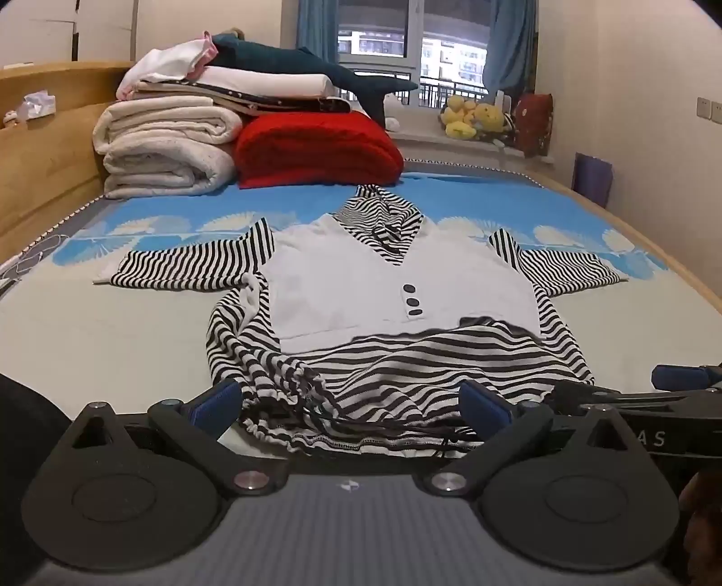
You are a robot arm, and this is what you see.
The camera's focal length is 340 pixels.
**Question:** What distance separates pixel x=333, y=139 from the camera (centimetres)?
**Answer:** It's 100.9 centimetres away.

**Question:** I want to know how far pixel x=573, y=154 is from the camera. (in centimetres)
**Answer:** Approximately 135.7 centimetres.

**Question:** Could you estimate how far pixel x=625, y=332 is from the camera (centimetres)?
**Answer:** Estimated at 46.4 centimetres.

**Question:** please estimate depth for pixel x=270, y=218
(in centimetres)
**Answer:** Roughly 82.8 centimetres from the viewpoint.

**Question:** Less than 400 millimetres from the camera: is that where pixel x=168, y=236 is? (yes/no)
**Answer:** No.

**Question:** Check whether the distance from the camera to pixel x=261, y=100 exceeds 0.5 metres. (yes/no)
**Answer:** Yes.

